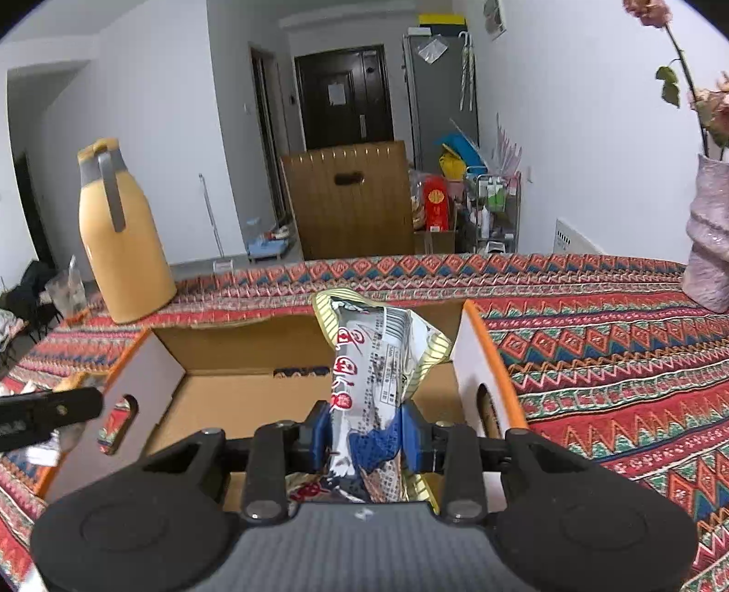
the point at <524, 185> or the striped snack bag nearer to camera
striped snack bag
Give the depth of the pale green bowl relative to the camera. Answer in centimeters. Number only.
not in frame
